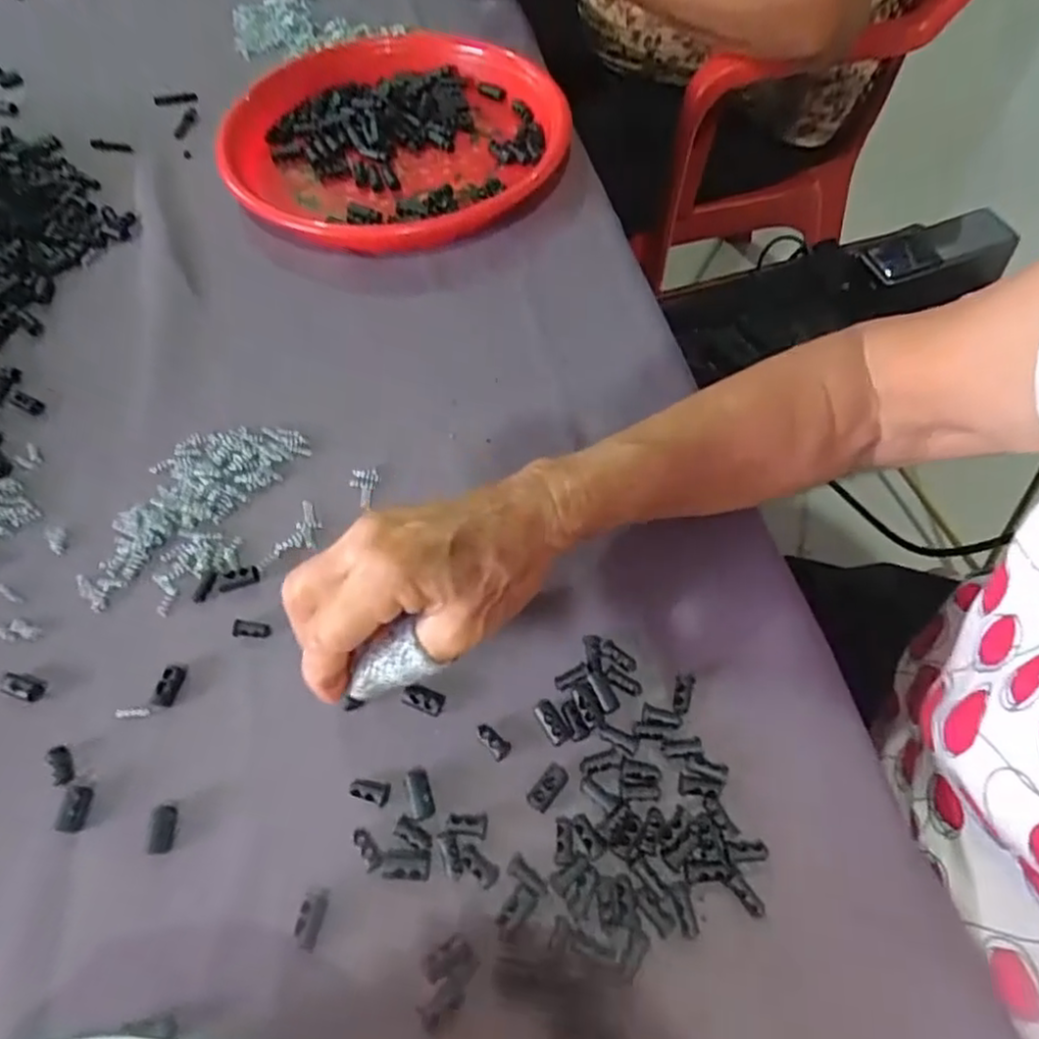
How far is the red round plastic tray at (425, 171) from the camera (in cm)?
51.9
